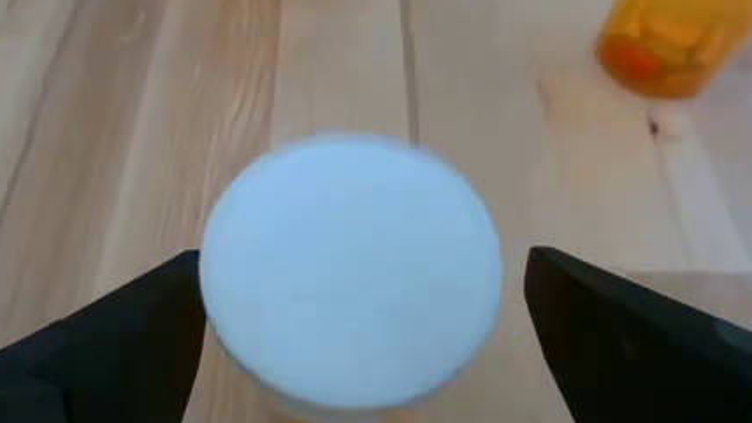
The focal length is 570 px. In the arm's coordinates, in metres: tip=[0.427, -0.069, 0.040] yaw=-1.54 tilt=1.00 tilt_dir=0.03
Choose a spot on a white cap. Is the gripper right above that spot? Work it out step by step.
White cap: at (354, 269)
Going straight down, the gripper lands at: (373, 275)
Gap right in the picture ≈ -0.005 m
Gap up in the picture ≈ -0.011 m
Picture right, in the arm's axes = (cos(yaw), sin(yaw)) = (cos(-1.54), sin(-1.54)) = (0.031, -1.000)
Picture up, in the arm's axes = (-sin(yaw), cos(yaw)) = (1.000, 0.031)
Move = gap right × picture right + gap up × picture up = -0.005 × (0.031, -1.000) + (-0.011) × (1.000, 0.031) = (-0.011, 0.005) m
New position = tip + move = (0.427, -0.069) + (-0.011, 0.005) = (0.416, -0.064) m
Length of the move = √((-0.011)² + 0.005²) = 0.012 m
Lined up (within 0.02 m)? 0.012 < 0.02, so yes
